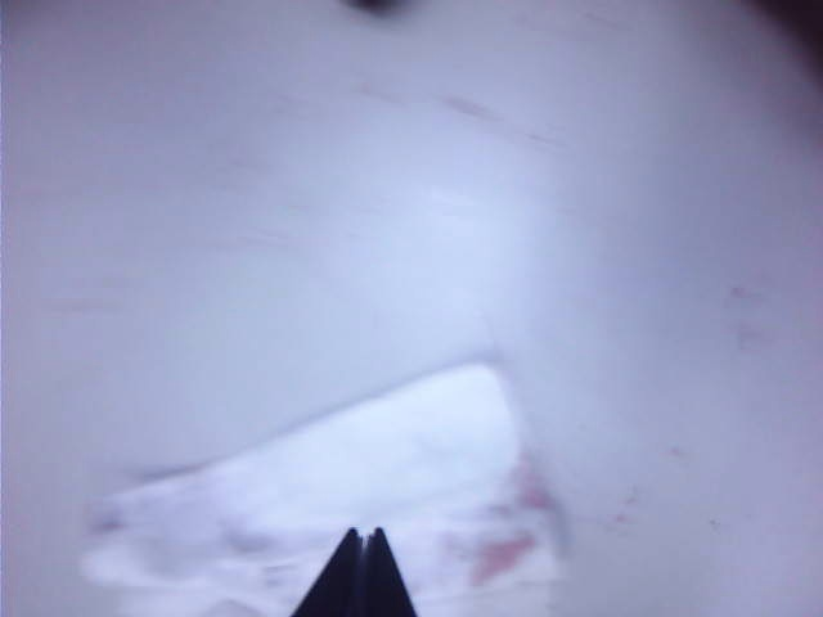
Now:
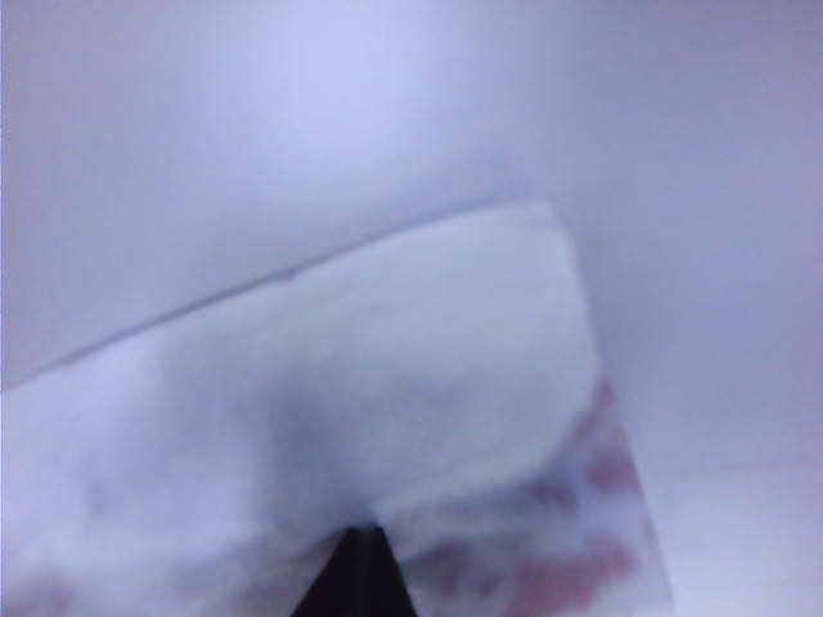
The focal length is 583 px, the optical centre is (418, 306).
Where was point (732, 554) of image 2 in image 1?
[753, 511]
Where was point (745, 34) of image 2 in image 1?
[713, 227]
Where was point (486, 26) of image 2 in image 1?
[585, 231]
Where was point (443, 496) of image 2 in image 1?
[572, 458]
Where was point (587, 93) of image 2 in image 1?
[635, 257]
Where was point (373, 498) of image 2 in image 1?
[535, 456]
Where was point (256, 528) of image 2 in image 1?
[476, 470]
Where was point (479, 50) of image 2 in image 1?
[582, 241]
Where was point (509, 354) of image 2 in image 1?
[605, 382]
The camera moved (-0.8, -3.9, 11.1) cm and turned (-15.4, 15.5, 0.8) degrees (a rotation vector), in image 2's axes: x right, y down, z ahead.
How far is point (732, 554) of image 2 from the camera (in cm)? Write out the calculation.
In image 1: (753, 511)
Lens distortion: small
Corrected for the turn = (753, 511) rotated by (15.4, -15.5, -0.8) degrees = (557, 331)
Parallax in y = 331 - 554 = -223 px
Pixels from centre = 331 - 306 = 25 px
Depth = (focal length * move down - pixels from centre * move ahead) / parallax = (583 * (-3.9) - 25 * 11.1) / (-223) = (-2273.7 - 277.5) / (-223) = -2551.2 / (-223) = 11.4 cm
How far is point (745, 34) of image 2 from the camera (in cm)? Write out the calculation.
In image 1: (713, 227)
Lens distortion: small
Corrected for the turn = (713, 227) rotated by (15.4, -15.5, -0.8) degrees = (546, 69)
Parallax in x = 546 - 745 = -199 px
Pixels from centre = 546 - 418 = 128 px
Depth = (focal length * move right - pixels from centre * move ahead) / parallax = (583 * (-0.8) - 128 * 11.1) / (-199) = (-466.4 - 1420.8) / (-199) = -1887.2 / (-199) = 9.5 cm
